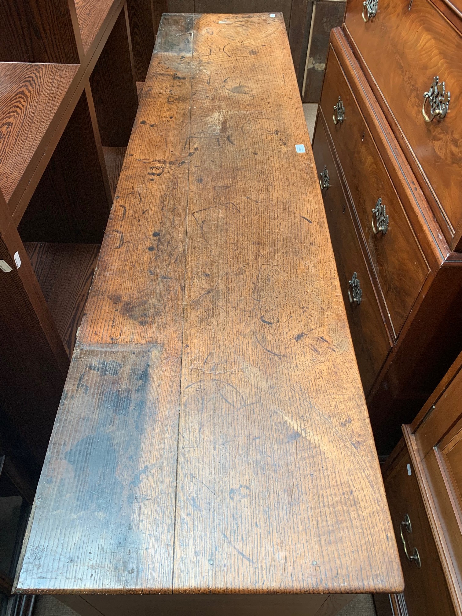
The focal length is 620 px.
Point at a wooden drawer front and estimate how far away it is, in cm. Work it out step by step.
Position in the image: (367, 193)
Opposite edges: (330, 47), (409, 311)
Span in the image = √((409 − 330)² + (311 − 47)²) = 276 px
Physical span ≈ 58.7 cm
Distance from the camera = focal length × physical span / span in the image = 620 × 58.7 / 276 = 131.9 cm
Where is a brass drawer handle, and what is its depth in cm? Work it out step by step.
Position in the image: (405, 546)
Opposite edges: (404, 516), (417, 568)
Span in the image = √((417 − 404)² + (568 − 516)²) = 54 px
Physical span ≈ 10.2 cm
Distance from the camera = focal length × physical span / span in the image = 620 × 10.2 / 54 = 117.1 cm
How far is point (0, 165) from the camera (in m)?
0.984
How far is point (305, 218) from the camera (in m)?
1.141
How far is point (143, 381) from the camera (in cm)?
92.6
